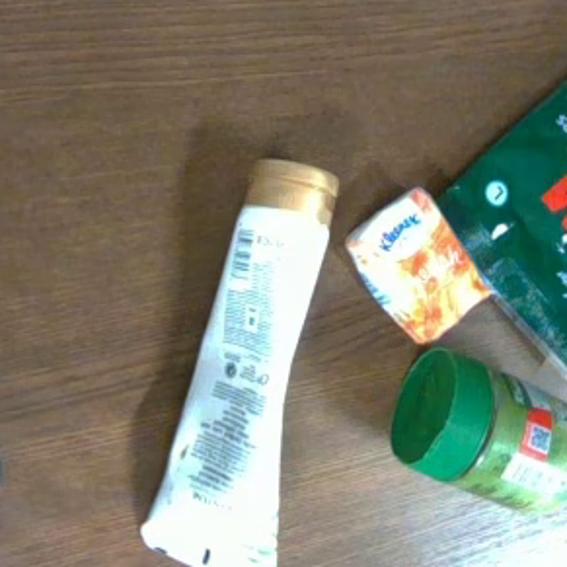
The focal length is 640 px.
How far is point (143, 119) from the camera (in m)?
0.35
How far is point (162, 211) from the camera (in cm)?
35.0
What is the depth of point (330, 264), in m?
0.37
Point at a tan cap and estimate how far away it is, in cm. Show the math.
Pixel: (291, 186)
Edge pixels: (249, 177), (334, 199)
Apparent span = sqrt((334 - 249)^2 + (199 - 177)^2) = 88 px
Real span: about 4.6 cm
Distance from the camera = focal length * real span / apparent span = 640 * 4.6 / 88 = 33.5 cm
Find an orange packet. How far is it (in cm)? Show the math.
Pixel: (415, 265)
Edge pixels: (380, 212), (451, 323)
Apparent span = sqrt((451 - 380)^2 + (323 - 212)^2) = 132 px
Real span: about 7.4 cm
Distance from the camera = focal length * real span / apparent span = 640 * 7.4 / 132 = 35.9 cm
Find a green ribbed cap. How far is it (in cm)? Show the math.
Pixel: (441, 419)
Edge pixels: (424, 472), (462, 357)
Apparent span = sqrt((462 - 424)^2 + (472 - 357)^2) = 121 px
Real span: about 6.1 cm
Distance from the camera = focal length * real span / apparent span = 640 * 6.1 / 121 = 32.3 cm
